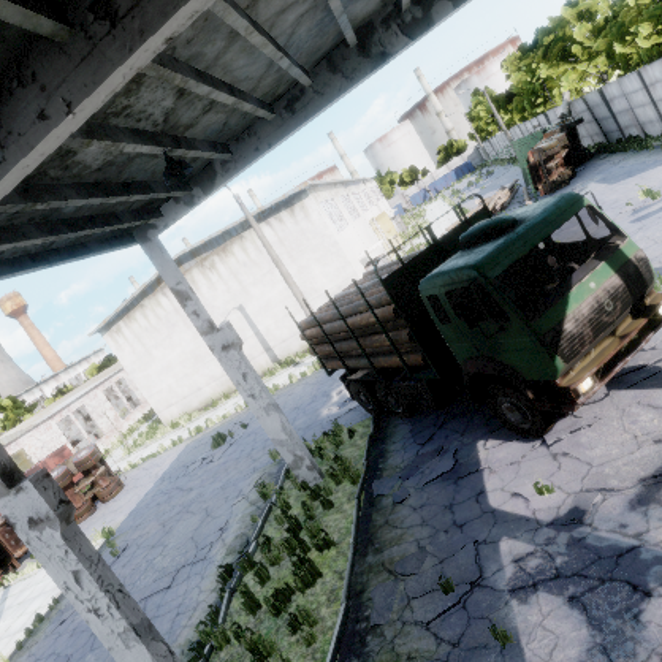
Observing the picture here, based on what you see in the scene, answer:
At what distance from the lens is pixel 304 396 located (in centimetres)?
2174

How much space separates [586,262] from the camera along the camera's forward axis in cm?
898

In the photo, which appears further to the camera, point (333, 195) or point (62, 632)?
point (333, 195)

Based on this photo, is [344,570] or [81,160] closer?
[81,160]

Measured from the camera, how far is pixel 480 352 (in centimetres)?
963

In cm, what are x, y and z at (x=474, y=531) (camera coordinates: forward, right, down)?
(858, 232, 333)

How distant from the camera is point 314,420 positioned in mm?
18184

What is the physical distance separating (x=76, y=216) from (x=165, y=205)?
10.5ft

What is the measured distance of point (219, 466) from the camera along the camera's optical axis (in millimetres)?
19456

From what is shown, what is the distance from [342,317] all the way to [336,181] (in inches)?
1024

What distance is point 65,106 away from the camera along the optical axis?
447 centimetres

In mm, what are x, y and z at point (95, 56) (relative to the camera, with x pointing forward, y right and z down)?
(4307, -2074, -2399)

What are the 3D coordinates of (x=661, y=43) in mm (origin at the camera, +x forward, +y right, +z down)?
(28930, 17173, -15097)

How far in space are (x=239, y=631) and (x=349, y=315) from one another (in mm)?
7320

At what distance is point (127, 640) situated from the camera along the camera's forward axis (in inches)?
249

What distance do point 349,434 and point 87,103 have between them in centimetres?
1182

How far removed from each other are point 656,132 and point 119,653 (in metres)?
33.9

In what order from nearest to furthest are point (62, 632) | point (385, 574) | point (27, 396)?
point (385, 574), point (62, 632), point (27, 396)

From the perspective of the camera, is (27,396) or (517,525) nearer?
(517,525)

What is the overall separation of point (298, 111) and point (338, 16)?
103 inches

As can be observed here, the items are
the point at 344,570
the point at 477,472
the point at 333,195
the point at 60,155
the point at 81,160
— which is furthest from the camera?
the point at 333,195

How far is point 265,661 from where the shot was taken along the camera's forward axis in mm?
7820

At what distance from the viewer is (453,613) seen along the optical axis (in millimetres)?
7251
